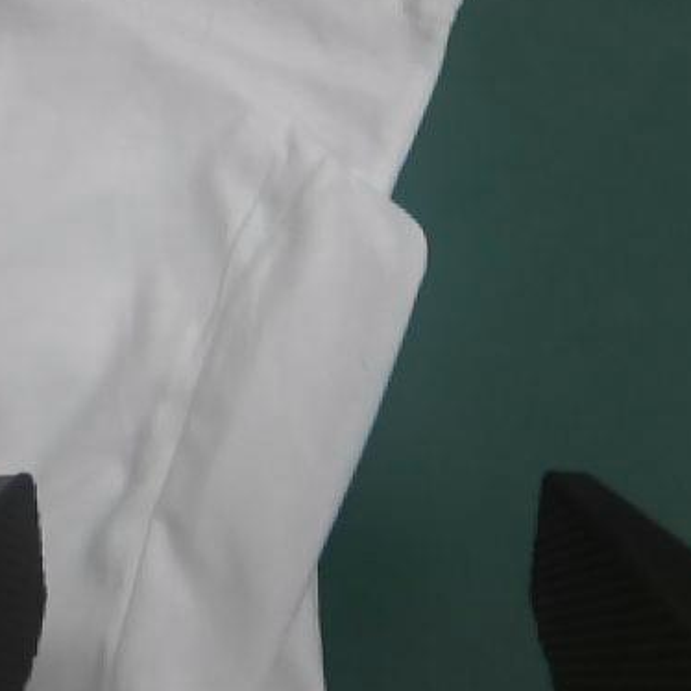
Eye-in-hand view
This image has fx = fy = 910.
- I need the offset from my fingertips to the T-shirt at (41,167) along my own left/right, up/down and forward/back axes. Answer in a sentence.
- Expressed in the hand's own frame, the displacement to the T-shirt at (41,167) is 7.8 cm to the left, 0.7 cm up and 19.4 cm forward.
